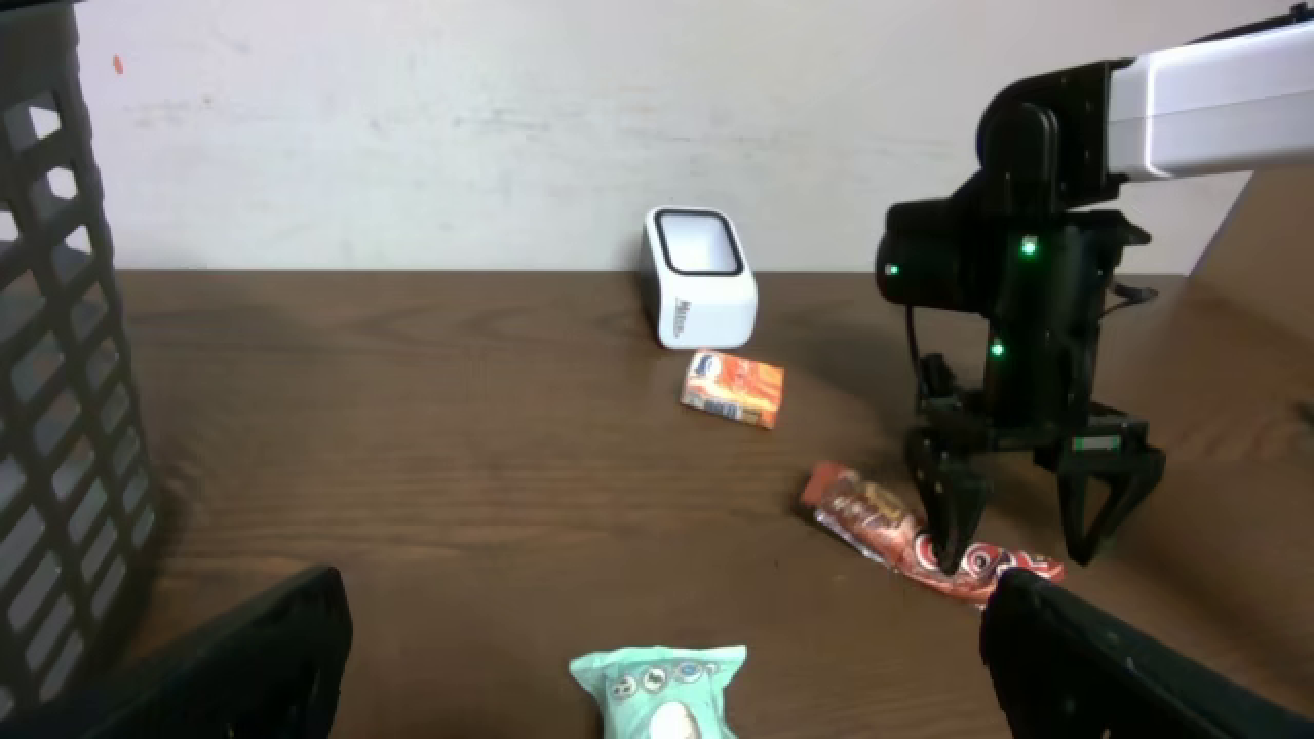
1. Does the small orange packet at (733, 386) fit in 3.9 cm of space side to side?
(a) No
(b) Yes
a
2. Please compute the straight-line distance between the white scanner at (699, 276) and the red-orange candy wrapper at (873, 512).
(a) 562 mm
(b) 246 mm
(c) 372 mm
b
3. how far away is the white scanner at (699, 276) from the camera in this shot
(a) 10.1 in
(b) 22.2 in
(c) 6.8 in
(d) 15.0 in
b
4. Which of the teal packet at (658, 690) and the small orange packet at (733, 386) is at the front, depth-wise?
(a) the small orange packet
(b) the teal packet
b
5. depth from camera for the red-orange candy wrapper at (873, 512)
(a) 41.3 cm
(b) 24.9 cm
a
